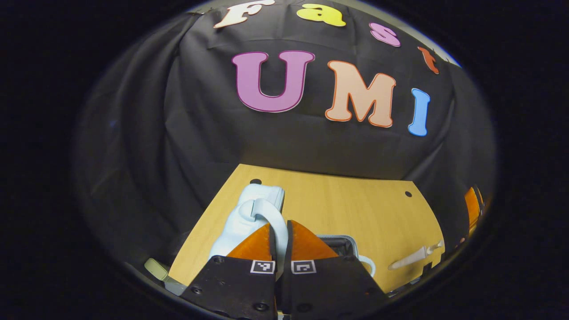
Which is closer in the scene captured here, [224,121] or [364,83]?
[364,83]

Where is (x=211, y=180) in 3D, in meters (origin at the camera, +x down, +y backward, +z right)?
(0.122, -0.759, -0.422)

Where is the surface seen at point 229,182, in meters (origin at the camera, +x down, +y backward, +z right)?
(0.102, -0.585, -0.237)

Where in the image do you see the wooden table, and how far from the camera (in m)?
(355, 204), 0.501 m

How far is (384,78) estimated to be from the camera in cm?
33.2

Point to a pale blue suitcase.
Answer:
(249, 206)

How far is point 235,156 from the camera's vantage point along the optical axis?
27.10 inches

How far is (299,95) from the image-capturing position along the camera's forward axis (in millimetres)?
465

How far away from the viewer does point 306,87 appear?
1.440ft

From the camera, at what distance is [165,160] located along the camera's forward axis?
0.580m

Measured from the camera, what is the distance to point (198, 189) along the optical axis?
2.501 ft

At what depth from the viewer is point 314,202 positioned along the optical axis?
514 millimetres

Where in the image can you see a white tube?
(413, 258)

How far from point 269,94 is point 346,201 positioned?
0.568 meters

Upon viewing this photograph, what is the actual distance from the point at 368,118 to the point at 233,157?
0.654 meters

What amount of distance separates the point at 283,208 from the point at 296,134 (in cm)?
33.2

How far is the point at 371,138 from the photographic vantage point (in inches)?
20.43

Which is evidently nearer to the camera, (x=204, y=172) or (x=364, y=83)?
(x=364, y=83)

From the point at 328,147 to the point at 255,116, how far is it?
1.122 ft

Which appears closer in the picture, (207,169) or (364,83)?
(364,83)
